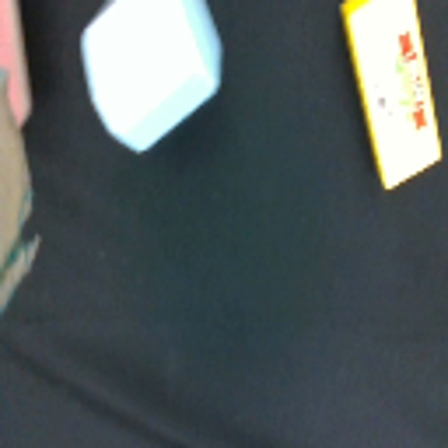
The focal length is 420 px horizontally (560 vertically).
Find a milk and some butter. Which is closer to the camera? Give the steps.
Milk: pixel (155, 68), depth ~ 21.6 cm
Butter: pixel (400, 85), depth ~ 26.3 cm
Compare the depths: 21.6 < 26.3
Closer: milk
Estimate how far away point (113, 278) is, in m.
0.329
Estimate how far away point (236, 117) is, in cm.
28.8
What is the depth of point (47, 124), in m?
0.287
